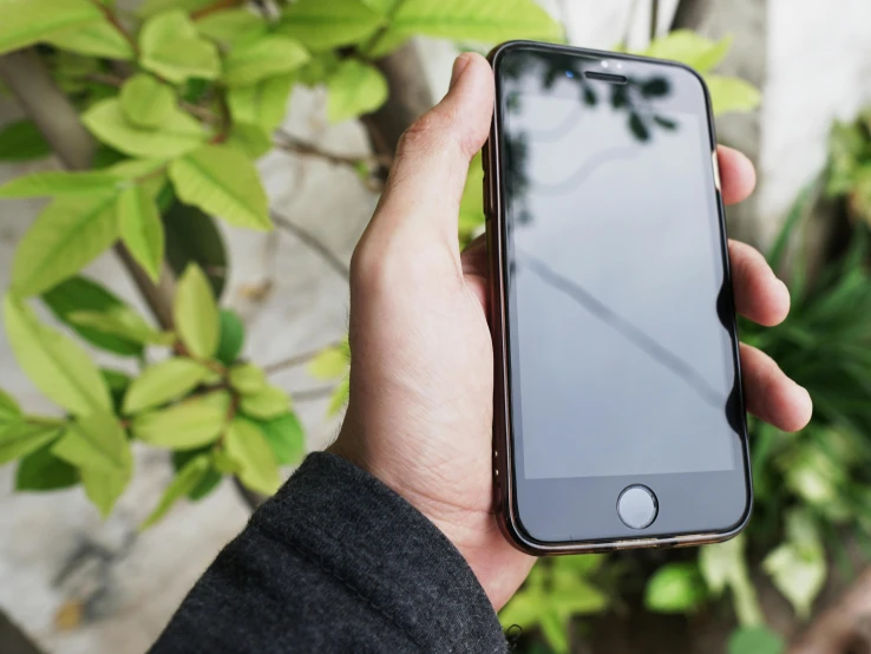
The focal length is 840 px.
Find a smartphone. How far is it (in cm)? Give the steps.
Location: (610, 307)
Endpoints: (589, 52), (632, 544)
Span in the image = sqrt((632 - 589)^2 + (544 - 52)^2) = 494 px
True span ≈ 14.5 cm
Distance from the camera = focal length * true span / span in the image = 840 * 14.5 / 494 = 24.7 cm
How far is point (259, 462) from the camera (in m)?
0.252
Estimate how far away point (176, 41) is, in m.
0.208
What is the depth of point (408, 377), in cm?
21.5
